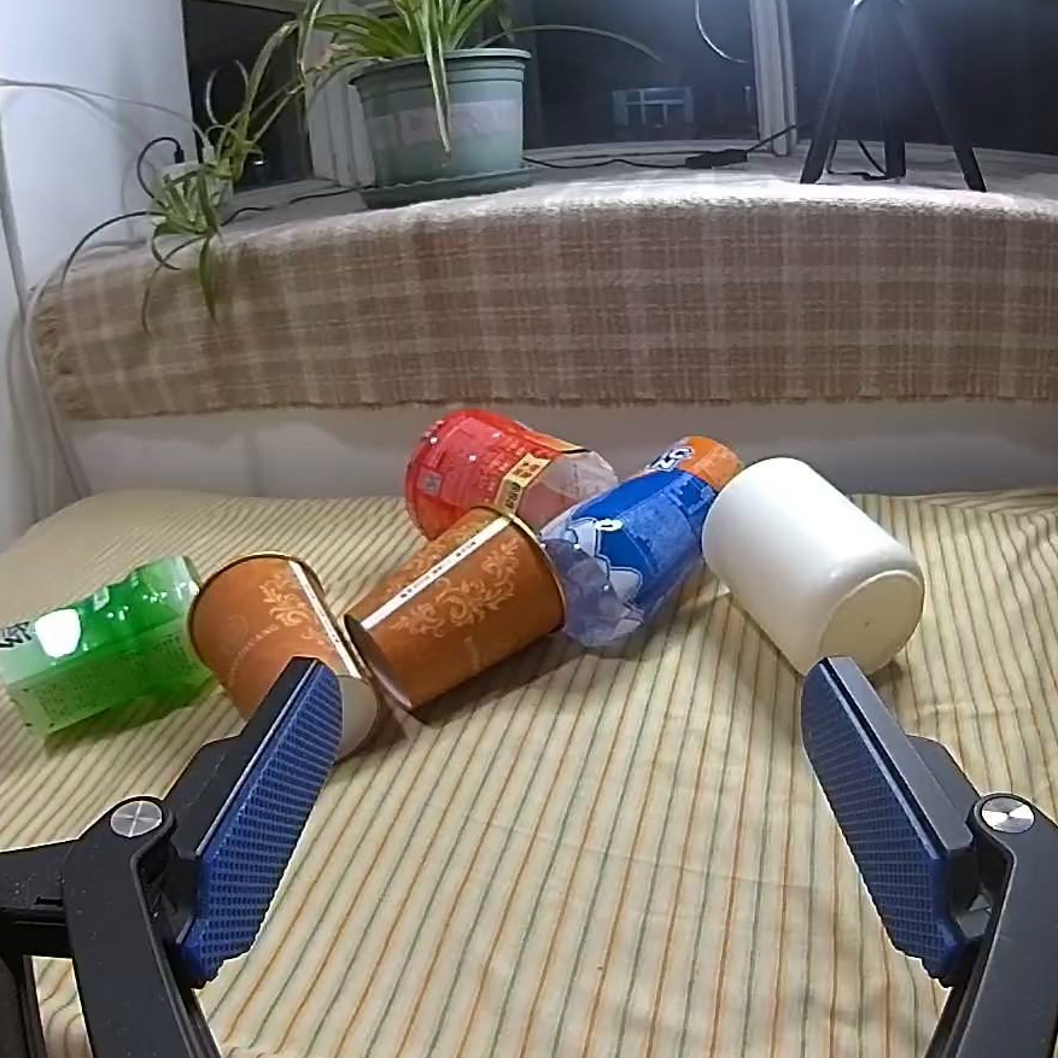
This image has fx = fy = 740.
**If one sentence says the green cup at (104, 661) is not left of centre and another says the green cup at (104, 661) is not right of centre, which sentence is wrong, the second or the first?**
The first

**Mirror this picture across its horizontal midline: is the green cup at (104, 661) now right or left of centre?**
Left

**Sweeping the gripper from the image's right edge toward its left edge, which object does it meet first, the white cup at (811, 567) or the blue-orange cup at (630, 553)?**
The white cup

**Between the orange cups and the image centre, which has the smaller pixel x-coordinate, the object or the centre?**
The object

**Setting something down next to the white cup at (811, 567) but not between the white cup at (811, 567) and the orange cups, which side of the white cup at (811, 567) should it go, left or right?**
Right

